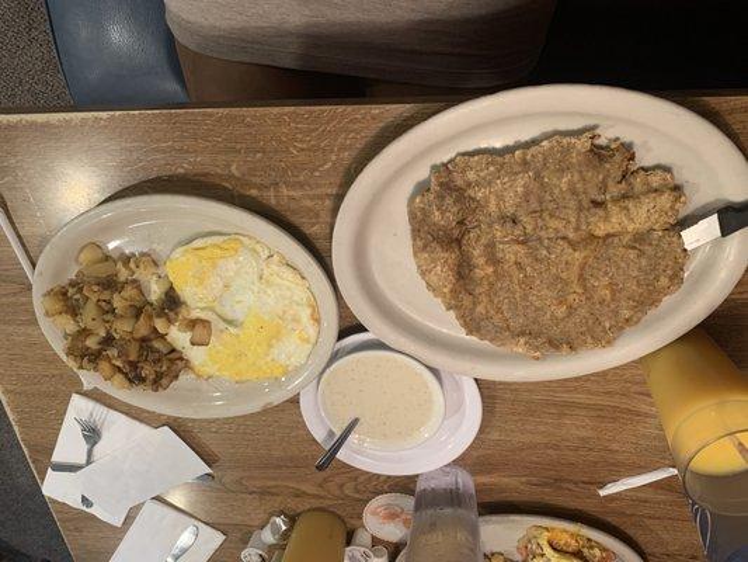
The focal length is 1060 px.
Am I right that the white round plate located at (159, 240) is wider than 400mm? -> no
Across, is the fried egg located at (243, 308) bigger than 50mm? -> yes
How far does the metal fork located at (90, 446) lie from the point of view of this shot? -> about 1099mm
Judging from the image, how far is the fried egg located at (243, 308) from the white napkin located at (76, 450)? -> about 274mm
